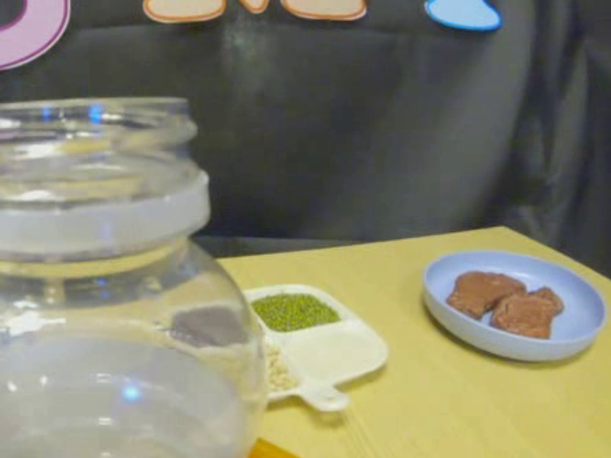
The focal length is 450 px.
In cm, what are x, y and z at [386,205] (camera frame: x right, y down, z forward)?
(12.5, -3.9, 67.7)

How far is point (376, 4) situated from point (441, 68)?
14.2cm

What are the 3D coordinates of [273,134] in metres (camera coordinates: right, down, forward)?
(-0.038, -0.146, 0.606)

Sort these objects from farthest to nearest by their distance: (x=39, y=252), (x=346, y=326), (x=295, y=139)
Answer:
(x=295, y=139) → (x=346, y=326) → (x=39, y=252)

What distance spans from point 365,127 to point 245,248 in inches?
10.44

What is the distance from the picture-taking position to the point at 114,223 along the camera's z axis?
0.059m

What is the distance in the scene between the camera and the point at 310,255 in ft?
1.598

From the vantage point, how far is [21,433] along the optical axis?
5.0cm

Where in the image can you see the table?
(515,449)

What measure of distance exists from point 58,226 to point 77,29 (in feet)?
1.938

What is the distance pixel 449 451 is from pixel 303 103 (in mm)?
514

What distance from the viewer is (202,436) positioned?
6.6 cm

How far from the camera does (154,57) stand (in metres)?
0.534

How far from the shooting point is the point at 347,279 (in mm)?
430

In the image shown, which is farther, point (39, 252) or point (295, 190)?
point (295, 190)

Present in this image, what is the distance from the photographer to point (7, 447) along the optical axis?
49mm

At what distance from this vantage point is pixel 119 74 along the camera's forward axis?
0.527 m

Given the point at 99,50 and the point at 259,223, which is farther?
the point at 259,223
